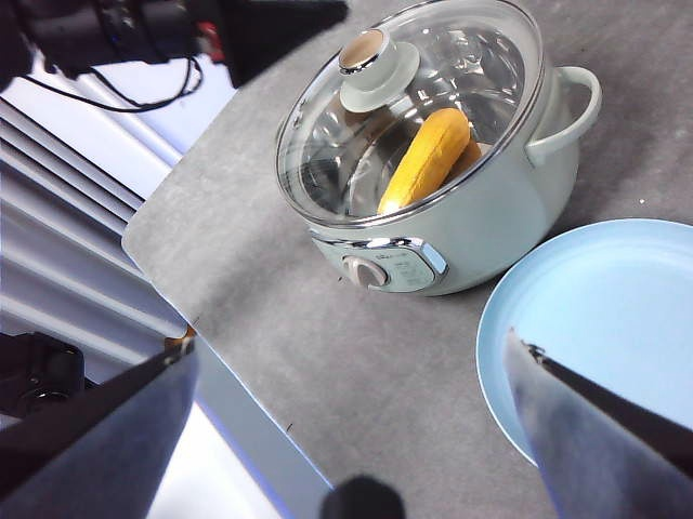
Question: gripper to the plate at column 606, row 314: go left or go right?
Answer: right

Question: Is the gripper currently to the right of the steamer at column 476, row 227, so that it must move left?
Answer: nope

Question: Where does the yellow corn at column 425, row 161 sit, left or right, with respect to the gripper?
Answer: right

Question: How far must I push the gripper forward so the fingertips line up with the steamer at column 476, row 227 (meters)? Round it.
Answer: 0.23 meters

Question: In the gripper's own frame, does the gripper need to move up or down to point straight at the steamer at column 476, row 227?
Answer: down

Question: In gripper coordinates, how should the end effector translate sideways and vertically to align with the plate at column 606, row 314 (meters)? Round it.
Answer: right: 0.19 meters and down: 0.10 meters

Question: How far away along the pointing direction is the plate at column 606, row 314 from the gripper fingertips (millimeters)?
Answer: 207 millimeters

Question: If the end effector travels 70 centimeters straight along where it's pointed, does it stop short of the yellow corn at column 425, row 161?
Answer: nope

